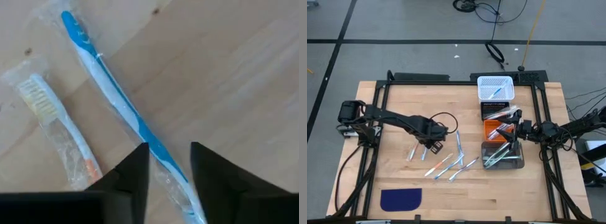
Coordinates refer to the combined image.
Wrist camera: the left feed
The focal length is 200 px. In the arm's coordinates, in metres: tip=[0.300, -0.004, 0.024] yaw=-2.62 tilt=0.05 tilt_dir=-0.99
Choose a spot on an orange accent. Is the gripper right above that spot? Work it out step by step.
Orange accent: at (91, 169)
Where the gripper would land: (164, 127)
Offset right in the image ~ -0.054 m
Offset up in the image ~ -0.034 m
Image right, in the arm's axes = (cos(yaw), sin(yaw)) = (cos(-2.62), sin(-2.62)) = (-0.867, -0.498)
Image up, in the arm's axes = (-sin(yaw), cos(yaw)) = (0.498, -0.867)
Move = offset right * image right + offset up * image up = -0.054 * (-0.867, -0.498) + (-0.034) * (0.498, -0.867) = (0.030, 0.056) m
New position = tip + move = (0.300, -0.004) + (0.030, 0.056) = (0.330, 0.052) m
Length of the move = sqrt(0.030**2 + 0.056**2) = 0.064 m
Lined up (within 0.02 m)? 0.064 >= 0.02, so no
